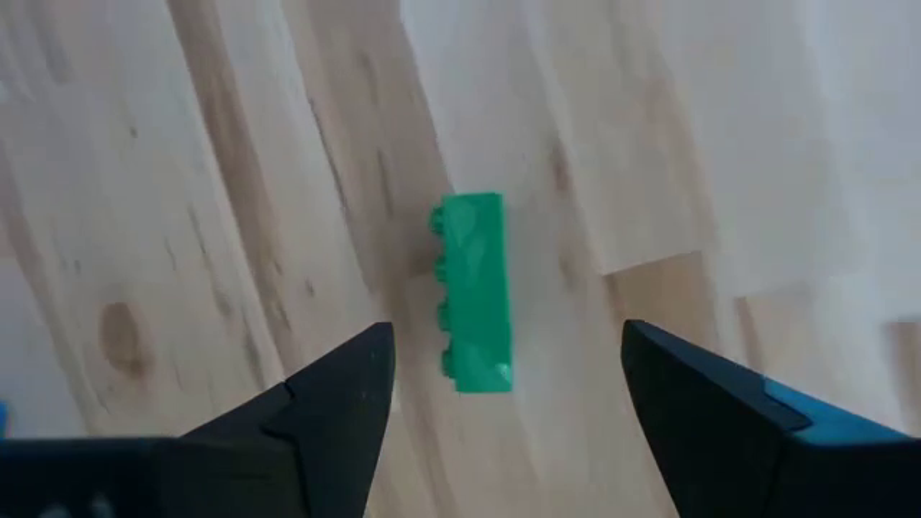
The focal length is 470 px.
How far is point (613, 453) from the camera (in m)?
0.178
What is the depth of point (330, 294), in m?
0.182
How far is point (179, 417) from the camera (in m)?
0.192
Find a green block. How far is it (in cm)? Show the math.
Location: (468, 217)
Edge pixels: (465, 194), (478, 392)
Size in the image = sqrt((478 - 465)**2 + (392 - 194)**2) = 198 px
True size ~ 6.3 cm
Distance = focal length * true size / size in the image = 470 * 6.3 / 198 = 15.0 cm
